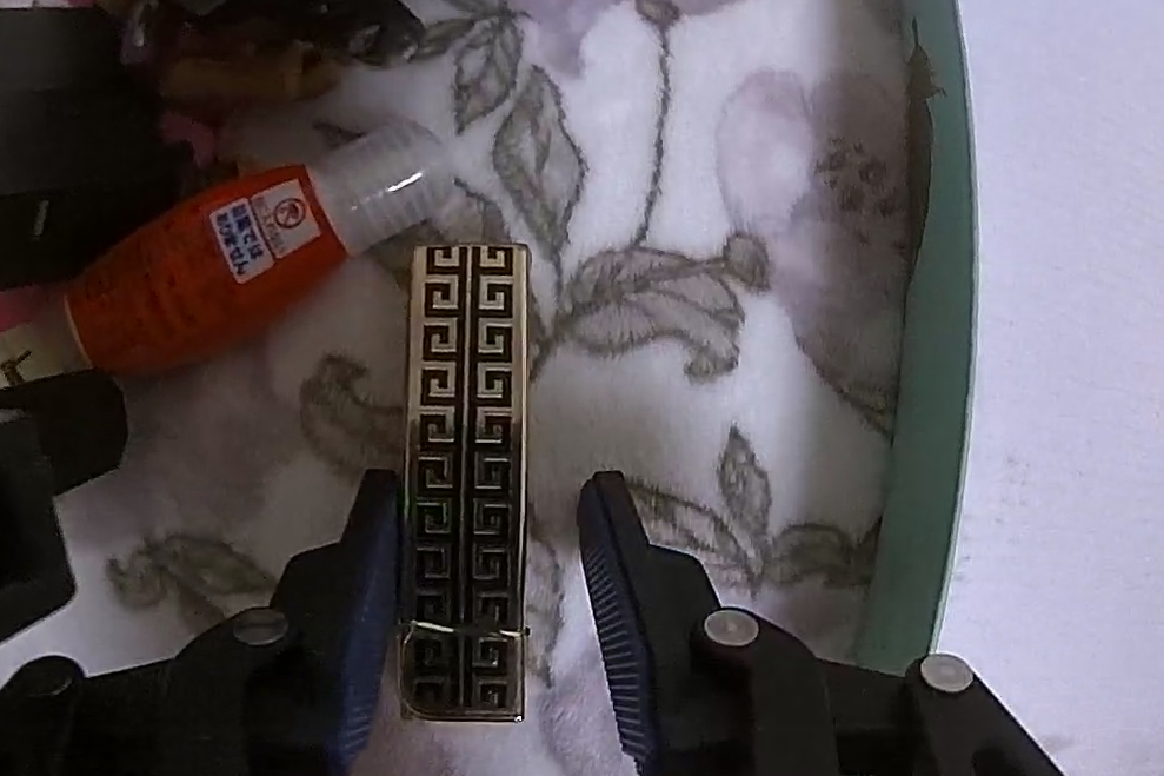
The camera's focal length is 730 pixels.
**0.03 metres wide hole, the gold-and-black Greek-key patterned rectangular bar pass or not
(yes/no)**
yes

